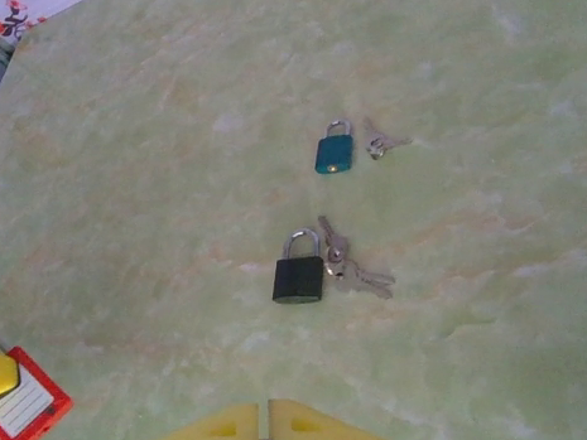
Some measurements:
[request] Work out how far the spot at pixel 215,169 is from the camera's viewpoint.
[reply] Estimated at 16.3 inches.
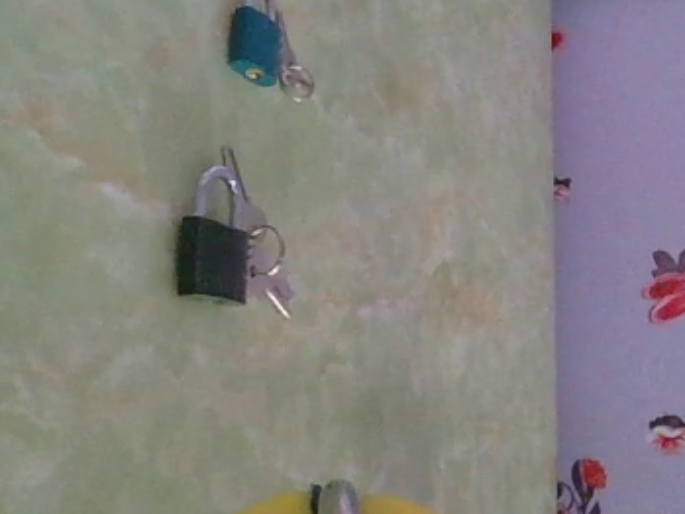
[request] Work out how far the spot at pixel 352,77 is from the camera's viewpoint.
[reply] Estimated at 15.8 inches.
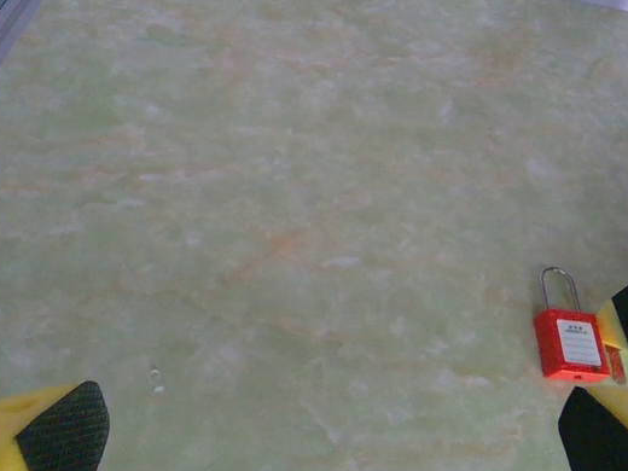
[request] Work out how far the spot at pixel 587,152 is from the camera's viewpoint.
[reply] Estimated at 17.9 inches.
